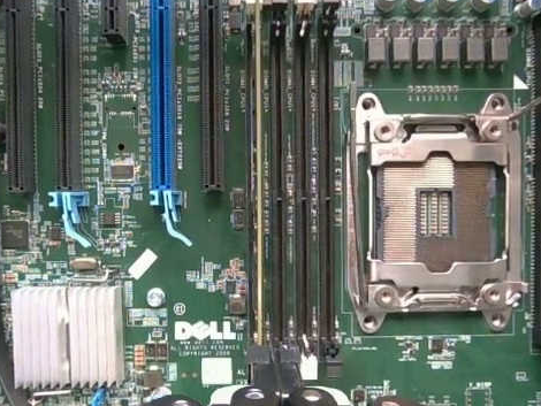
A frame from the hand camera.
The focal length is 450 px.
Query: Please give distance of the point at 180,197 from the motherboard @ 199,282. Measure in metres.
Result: 0.038 m
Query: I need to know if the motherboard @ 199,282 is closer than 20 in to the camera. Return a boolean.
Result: true
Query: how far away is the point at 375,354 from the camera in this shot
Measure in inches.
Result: 7.9 in
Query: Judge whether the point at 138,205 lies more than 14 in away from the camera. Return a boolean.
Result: false
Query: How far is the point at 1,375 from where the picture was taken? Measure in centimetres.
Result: 18.5 cm
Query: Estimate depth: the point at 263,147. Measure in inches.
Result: 7.7 in
